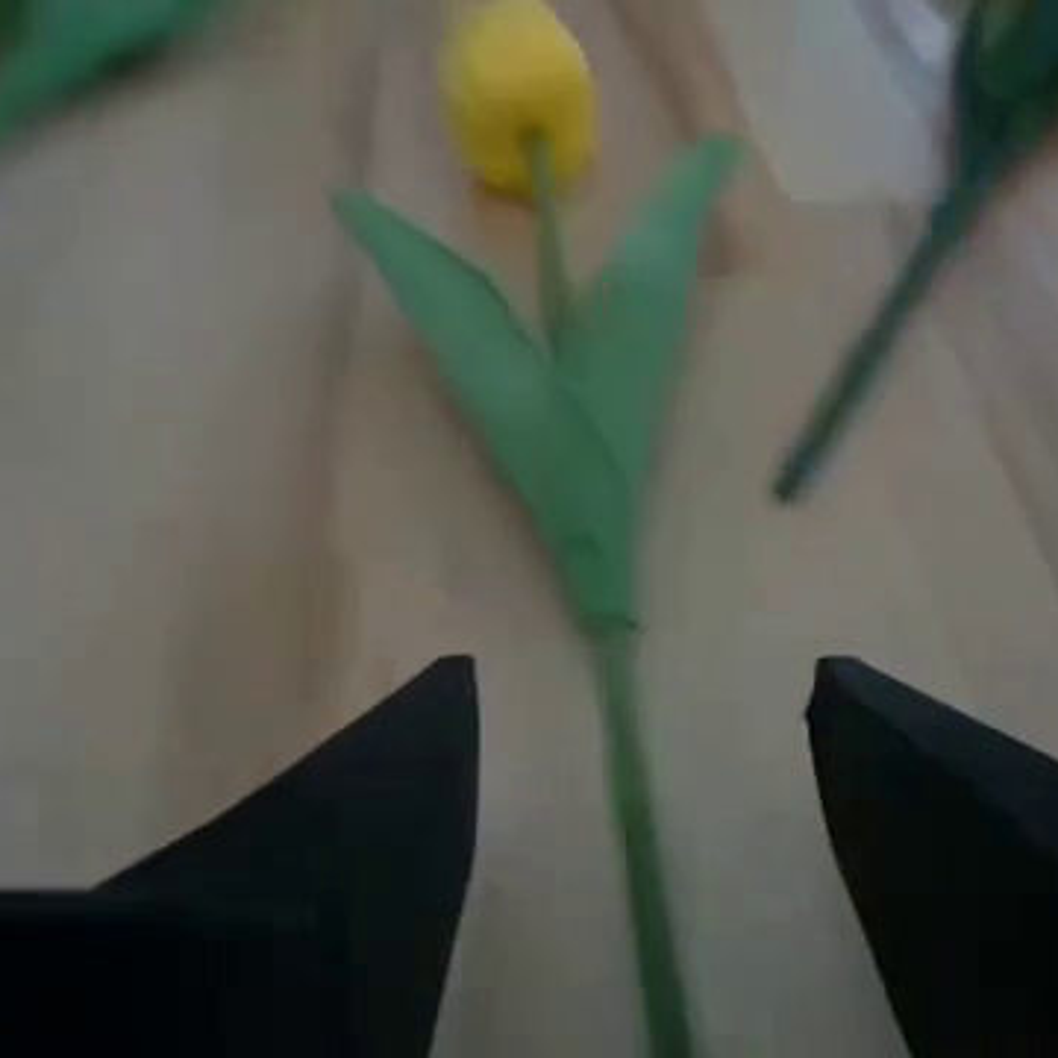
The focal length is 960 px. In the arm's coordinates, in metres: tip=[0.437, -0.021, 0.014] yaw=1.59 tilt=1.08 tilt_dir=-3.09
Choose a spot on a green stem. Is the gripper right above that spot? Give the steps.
Green stem: at (656, 953)
Where the gripper would land: (651, 793)
Error right in the picture ~ 0.000 m
Error up in the picture ~ -0.021 m
Picture right, in the arm's axes = (cos(yaw), sin(yaw)) = (cos(1.59), sin(1.59)) = (-0.019, 1.000)
Picture up, in the arm's axes = (-sin(yaw), cos(yaw)) = (-1.000, -0.019)
Move = error right * picture right + error up * picture up = 0.000 * (-0.019, 1.000) + (-0.021) * (-1.000, -0.019) = (0.021, 0.000) m
Target = tip + move = (0.437, -0.021) + (0.021, 0.000) = (0.458, -0.021) m
Distance to move = sqrt(0.021**2 + 0.000**2) = 0.021 m
Lined up (within 0.02 m)? 0.021 >= 0.02, so no
